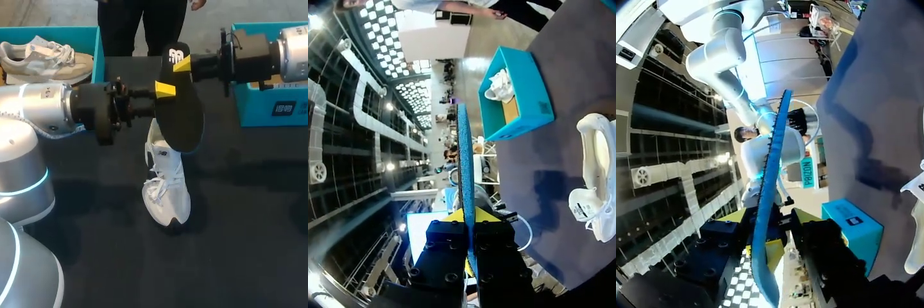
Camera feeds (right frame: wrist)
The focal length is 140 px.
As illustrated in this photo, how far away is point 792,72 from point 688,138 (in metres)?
4.733

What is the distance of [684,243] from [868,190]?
5.382m

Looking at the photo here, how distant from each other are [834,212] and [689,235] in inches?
199.91

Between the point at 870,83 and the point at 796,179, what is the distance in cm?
165.8

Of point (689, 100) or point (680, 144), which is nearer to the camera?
point (680, 144)

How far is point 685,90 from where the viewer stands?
4434mm

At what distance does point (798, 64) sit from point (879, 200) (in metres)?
2.488

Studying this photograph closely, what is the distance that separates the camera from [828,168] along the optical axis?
913 millimetres

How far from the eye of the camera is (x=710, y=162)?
231.08 inches

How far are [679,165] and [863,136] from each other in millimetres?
5113

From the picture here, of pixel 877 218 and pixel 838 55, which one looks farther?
pixel 838 55

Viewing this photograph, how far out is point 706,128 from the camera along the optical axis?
564.1 centimetres

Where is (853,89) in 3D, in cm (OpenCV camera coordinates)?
(31.7, -24.8, 40.2)

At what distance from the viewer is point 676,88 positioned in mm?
3941

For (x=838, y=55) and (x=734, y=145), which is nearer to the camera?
(x=838, y=55)

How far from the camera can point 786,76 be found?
2.089 meters

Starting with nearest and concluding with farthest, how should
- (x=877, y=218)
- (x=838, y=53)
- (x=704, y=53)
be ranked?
1. (x=704, y=53)
2. (x=877, y=218)
3. (x=838, y=53)

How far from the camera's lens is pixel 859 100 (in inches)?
15.16

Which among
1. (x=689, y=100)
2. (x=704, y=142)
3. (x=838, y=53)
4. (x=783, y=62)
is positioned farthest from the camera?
(x=704, y=142)

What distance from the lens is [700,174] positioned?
5.170 metres

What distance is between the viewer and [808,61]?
2028mm

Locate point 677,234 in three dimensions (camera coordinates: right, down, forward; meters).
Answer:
(-2.989, 2.557, 3.014)

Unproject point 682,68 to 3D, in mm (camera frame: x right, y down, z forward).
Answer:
(-3659, -3613, 3940)
